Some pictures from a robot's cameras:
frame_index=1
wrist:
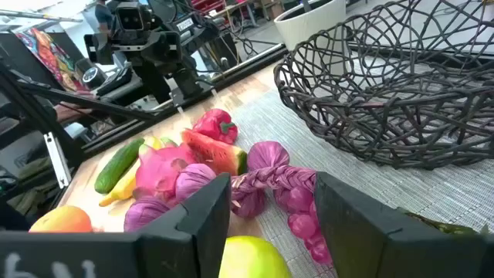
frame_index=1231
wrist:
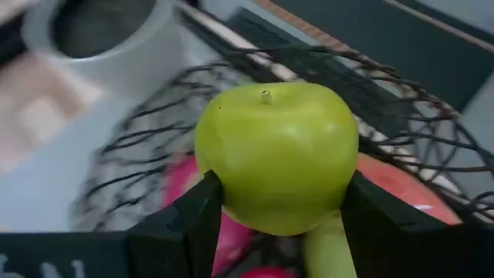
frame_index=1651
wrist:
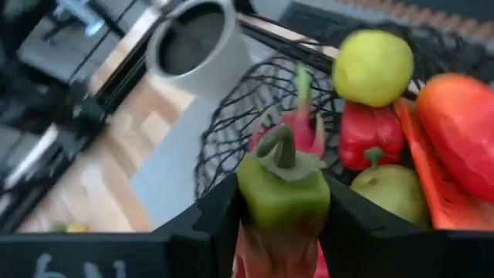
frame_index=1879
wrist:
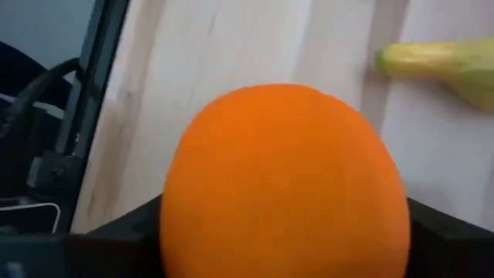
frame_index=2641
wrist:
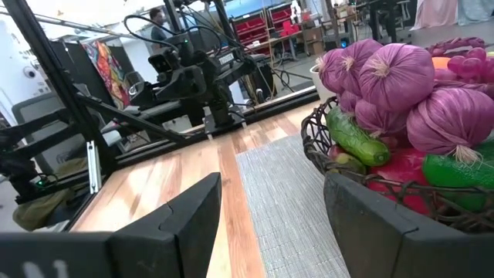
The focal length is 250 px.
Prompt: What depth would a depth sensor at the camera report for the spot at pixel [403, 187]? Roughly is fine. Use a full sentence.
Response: The distance between the lens and the spot at pixel [403, 187] is 0.19 m.

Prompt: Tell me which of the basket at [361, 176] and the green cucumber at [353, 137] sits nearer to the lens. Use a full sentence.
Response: Looking at the basket at [361, 176] and the green cucumber at [353, 137], the camera sits closer to the basket.

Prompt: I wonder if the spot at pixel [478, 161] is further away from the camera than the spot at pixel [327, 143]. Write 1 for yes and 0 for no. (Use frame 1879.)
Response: 1

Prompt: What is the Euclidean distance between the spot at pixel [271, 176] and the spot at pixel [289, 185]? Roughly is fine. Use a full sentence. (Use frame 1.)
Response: As the crow flies, the spot at pixel [271, 176] to the spot at pixel [289, 185] is 0.02 m.

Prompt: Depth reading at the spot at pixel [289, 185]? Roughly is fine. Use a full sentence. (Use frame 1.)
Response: The spot at pixel [289, 185] has a depth from the camera of 0.21 m.

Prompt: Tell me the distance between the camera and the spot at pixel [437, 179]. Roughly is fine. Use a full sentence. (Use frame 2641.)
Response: The z-distance from the camera to the spot at pixel [437, 179] is 0.20 m.

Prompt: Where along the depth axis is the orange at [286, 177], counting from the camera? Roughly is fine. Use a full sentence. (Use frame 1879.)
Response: The orange at [286, 177] appears at a camera distance of 0.06 m.

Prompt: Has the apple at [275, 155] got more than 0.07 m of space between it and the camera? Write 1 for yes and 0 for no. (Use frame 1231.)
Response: 1

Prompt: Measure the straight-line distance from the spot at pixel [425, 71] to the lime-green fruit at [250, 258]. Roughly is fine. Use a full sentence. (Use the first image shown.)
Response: The distance separating the spot at pixel [425, 71] and the lime-green fruit at [250, 258] is roughly 0.39 m.

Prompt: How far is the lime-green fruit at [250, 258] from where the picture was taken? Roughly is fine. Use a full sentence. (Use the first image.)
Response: From the lens, the lime-green fruit at [250, 258] is about 0.17 m away.

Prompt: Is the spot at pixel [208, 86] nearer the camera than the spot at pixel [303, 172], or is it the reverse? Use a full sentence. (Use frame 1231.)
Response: Of the spot at pixel [208, 86] and the spot at pixel [303, 172], the lower depth value goes to the spot at pixel [303, 172].

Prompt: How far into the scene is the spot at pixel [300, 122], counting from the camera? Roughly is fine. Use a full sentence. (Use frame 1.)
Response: The range from the camera to the spot at pixel [300, 122] is 0.42 m.

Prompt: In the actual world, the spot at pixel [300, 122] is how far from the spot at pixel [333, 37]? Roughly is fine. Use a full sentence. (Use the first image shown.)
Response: The spot at pixel [300, 122] and the spot at pixel [333, 37] are 0.16 m apart.

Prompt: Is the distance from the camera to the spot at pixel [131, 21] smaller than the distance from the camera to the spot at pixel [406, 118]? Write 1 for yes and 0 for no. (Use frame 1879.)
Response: 0

